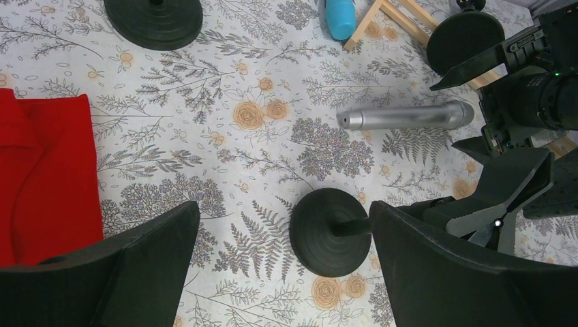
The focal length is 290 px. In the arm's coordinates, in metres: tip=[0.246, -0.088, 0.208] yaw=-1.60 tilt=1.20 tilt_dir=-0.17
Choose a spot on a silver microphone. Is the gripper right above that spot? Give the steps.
Silver microphone: at (448, 116)
Going straight down, the gripper lands at: (225, 232)
Error right in the picture ≈ 0.309 m
Error up in the picture ≈ 0.175 m
Picture right, in the arm's axes = (cos(yaw), sin(yaw)) = (cos(-1.60), sin(-1.60)) = (-0.029, -1.000)
Picture up, in the arm's axes = (-sin(yaw), cos(yaw)) = (1.000, -0.029)
Move = error right · picture right + error up · picture up = 0.309 · (-0.029, -1.000) + 0.175 · (1.000, -0.029) = (0.166, -0.314) m
Target = tip + move = (0.246, -0.088) + (0.166, -0.314) = (0.412, -0.402) m
Length of the move = √(0.166² + (-0.314)²) = 0.355 m
Lined up (within 0.02 m)? 0.355 ≥ 0.02, so no
